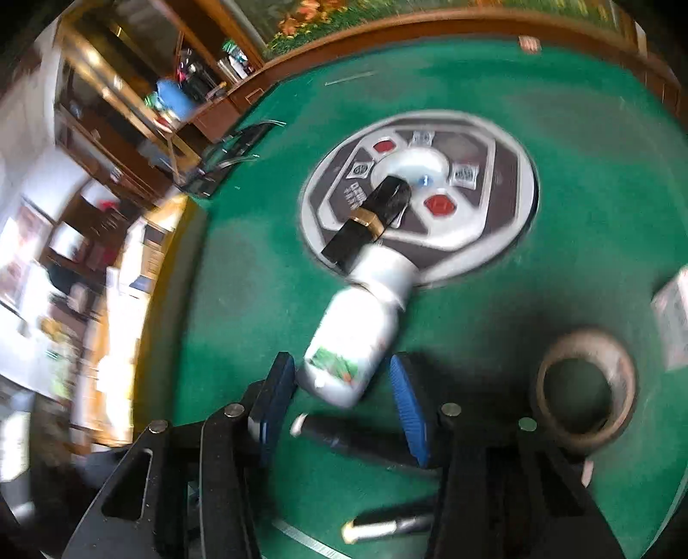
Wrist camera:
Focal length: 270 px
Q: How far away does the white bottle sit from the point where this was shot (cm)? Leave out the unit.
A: 12.1
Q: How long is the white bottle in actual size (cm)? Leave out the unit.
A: 8.3
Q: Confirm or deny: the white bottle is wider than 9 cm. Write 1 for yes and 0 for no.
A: 0
